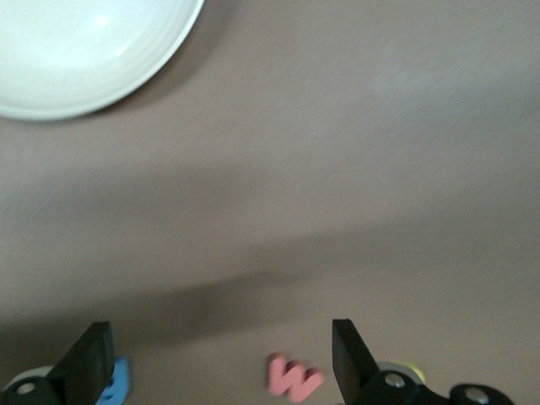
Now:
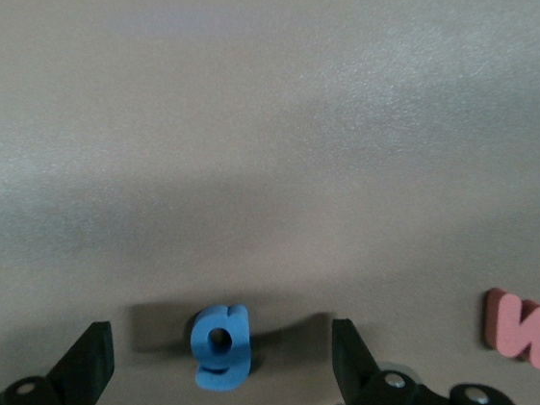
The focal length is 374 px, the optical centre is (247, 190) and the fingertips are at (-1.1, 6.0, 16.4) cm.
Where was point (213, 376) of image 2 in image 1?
[103, 400]
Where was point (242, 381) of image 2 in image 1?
[120, 403]
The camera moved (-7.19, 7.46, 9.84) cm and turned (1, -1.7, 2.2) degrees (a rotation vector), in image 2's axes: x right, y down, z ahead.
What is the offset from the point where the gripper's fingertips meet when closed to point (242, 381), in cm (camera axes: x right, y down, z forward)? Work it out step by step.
Match in image 1: (120, 403)
Lens distortion: small
Without the rotation = (120, 403) rotated by (-1, 1.7, -2.2) degrees = (139, 414)
Shift in x = 139 - 242 = -103 px
Pixels from centre = 139 - 247 = -108 px
Depth = (focal length * move right - pixels from centre * move ahead) / shift = (374 * (-7.19) - (-108) * 9.84) / (-103) = (-2689.06 - (-1062.72)) / (-103) = -1626.34 / (-103) = 15.8 cm
Right of the camera = (x - centre x) * depth / focal length = (242 - 247) * 15.8 / 374 = -0.2 cm
Down from the camera = (y - centre y) * depth / focal length = (381 - 190) * 15.8 / 374 = 8.1 cm
Offset = (right, down, depth) - fingertips = (-0.2, 8.1, 15.8) - (-1.1, 6.0, 16.4) = (0.9, 2.1, -0.6) cm
If I closed now, would that point be between the fingertips? no
